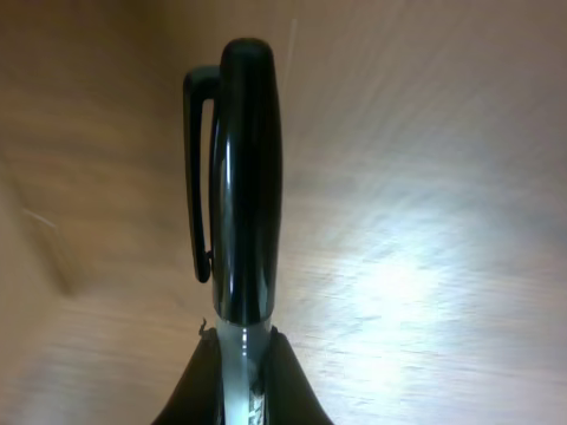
the spot at (111, 273) depth (from camera) (mm):
162
the spot at (354, 39) to the spot at (227, 228) depth separation (mm):
48
depth of the spot at (330, 174) (mm):
138
